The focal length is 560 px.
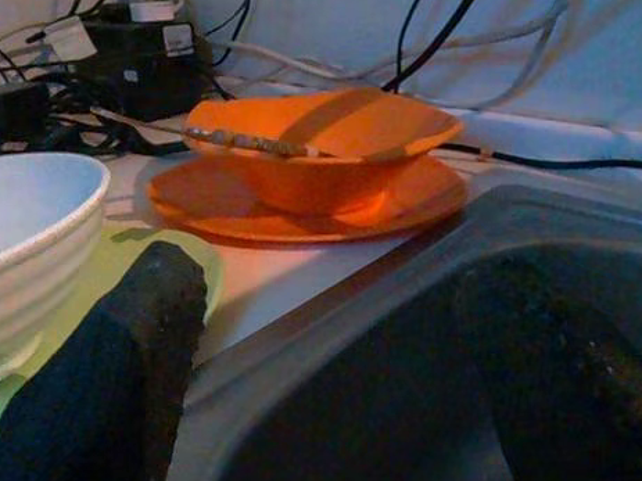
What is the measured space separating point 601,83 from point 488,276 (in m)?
0.368

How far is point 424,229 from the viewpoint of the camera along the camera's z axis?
35.0cm

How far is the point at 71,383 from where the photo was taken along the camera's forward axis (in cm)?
6.3

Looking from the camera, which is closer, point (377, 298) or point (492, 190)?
point (377, 298)

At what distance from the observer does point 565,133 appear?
0.425 meters

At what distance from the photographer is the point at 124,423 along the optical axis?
63 mm

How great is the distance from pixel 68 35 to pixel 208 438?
0.556m

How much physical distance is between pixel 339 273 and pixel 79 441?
0.252 meters

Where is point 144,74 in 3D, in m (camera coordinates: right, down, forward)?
(-0.195, -0.185, 0.599)

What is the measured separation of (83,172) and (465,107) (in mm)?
332

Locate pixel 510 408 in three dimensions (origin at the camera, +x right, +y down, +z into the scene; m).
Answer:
(0.029, 0.025, 0.085)

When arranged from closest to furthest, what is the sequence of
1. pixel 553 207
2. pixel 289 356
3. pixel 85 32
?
pixel 289 356 < pixel 553 207 < pixel 85 32

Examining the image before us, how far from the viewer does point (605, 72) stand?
0.394 m

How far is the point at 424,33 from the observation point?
0.462 meters

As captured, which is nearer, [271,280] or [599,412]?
[599,412]

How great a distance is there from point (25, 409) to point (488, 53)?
0.448 m

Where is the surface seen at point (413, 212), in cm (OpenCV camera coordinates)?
(5.8, -1.8, 35.2)

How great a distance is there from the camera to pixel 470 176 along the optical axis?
0.425 m

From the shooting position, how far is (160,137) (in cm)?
55.8

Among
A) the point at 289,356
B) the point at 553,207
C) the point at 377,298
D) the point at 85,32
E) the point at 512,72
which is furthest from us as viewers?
the point at 85,32

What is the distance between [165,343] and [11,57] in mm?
753

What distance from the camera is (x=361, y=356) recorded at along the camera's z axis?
0.864 feet

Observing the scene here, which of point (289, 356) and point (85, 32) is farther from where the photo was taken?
point (85, 32)
